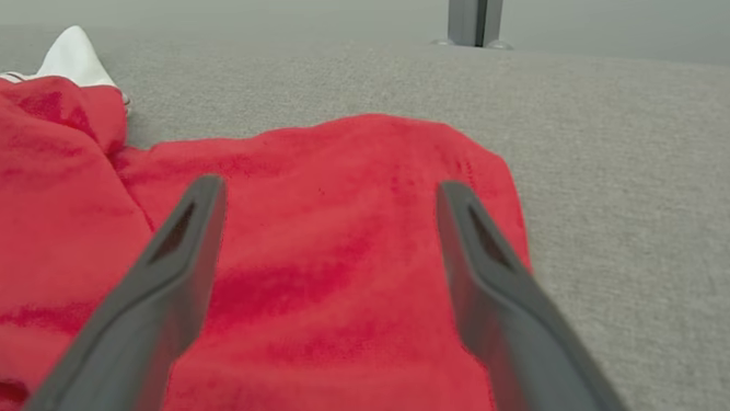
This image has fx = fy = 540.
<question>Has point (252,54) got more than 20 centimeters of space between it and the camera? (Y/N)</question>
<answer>Y.</answer>
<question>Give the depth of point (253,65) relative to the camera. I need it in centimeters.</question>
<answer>About 36.6 centimeters.</answer>
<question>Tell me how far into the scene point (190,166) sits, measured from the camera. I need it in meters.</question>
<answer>About 0.254 meters.</answer>
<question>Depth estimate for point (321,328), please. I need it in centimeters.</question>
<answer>About 18.3 centimeters.</answer>
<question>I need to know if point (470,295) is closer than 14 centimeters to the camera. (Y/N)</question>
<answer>Y.</answer>
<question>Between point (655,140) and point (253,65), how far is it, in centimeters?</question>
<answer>About 25.1 centimeters.</answer>
